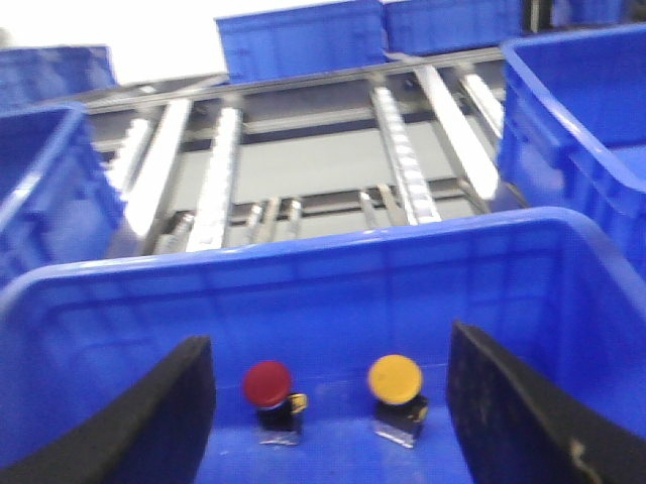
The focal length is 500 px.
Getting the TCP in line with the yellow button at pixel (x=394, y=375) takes 51 mm to the right and 160 mm down.
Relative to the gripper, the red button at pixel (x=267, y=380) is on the left.
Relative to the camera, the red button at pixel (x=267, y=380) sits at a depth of 386 mm.
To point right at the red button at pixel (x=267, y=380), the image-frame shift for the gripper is down.
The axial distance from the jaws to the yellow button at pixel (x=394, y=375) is 212 mm.
